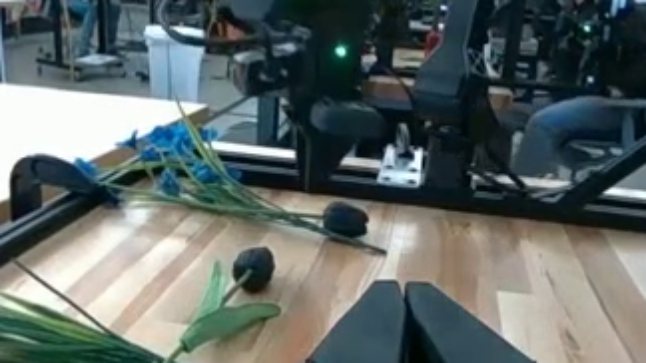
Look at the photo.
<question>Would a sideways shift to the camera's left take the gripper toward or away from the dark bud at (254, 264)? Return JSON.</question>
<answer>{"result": "toward"}</answer>
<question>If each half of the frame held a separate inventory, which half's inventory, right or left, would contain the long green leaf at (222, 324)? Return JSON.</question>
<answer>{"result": "left"}</answer>
